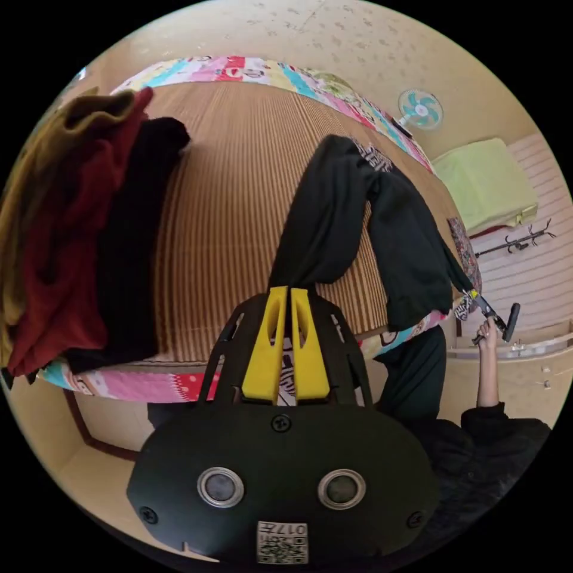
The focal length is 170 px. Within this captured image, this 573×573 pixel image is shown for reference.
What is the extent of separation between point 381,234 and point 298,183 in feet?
0.670

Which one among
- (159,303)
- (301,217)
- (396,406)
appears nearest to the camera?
(159,303)

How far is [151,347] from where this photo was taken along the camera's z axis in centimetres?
16.2

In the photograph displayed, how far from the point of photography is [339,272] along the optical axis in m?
0.262

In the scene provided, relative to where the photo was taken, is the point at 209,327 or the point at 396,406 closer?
the point at 209,327

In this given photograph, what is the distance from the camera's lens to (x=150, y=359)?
16.2 centimetres

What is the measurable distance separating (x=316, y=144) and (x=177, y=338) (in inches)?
20.46

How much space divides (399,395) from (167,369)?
61.8 cm

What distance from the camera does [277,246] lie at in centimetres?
24.5

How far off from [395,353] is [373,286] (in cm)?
33.4

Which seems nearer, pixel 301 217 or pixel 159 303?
pixel 159 303

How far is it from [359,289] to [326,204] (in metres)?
0.162

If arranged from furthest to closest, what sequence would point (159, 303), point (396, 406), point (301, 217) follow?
1. point (396, 406)
2. point (301, 217)
3. point (159, 303)

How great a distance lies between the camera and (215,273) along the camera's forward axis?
207 millimetres

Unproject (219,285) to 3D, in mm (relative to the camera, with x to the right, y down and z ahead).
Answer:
(-92, -9, 207)

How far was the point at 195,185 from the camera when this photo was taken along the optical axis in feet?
0.699

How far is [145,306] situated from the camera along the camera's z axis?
0.529 ft

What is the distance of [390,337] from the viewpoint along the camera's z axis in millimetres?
315

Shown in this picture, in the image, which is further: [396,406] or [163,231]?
[396,406]

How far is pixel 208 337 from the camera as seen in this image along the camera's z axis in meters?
0.191

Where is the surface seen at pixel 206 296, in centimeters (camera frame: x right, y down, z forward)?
(-10.6, 0.5, 19.9)

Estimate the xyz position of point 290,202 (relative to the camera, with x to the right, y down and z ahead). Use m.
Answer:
(0.002, -0.159, 0.271)

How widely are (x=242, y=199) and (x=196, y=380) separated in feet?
0.898
